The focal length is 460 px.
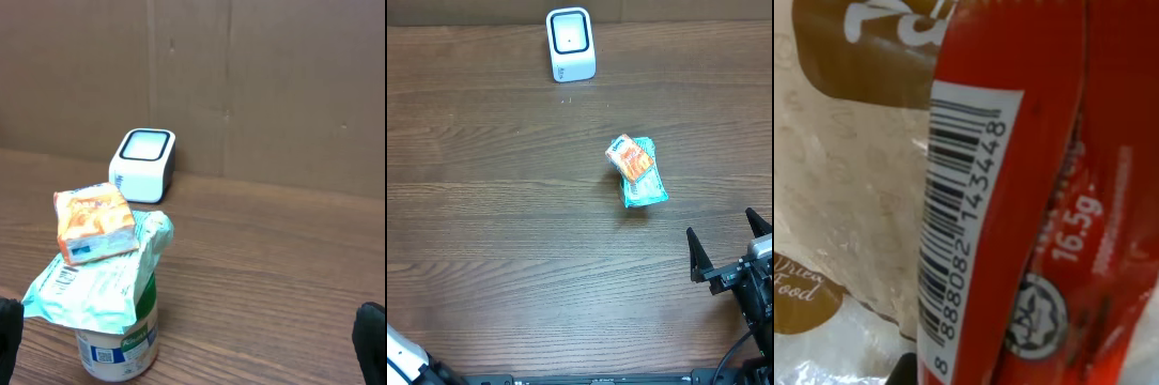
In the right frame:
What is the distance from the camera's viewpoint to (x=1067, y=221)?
2.08 inches

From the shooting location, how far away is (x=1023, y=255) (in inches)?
2.16

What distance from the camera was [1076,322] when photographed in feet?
0.172

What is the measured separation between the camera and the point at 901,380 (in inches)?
2.83

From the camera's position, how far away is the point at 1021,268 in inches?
2.16

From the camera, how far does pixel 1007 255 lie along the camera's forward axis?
2.19 inches

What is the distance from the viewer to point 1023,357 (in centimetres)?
5.4

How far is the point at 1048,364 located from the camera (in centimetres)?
5.3

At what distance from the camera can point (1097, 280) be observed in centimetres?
5.2
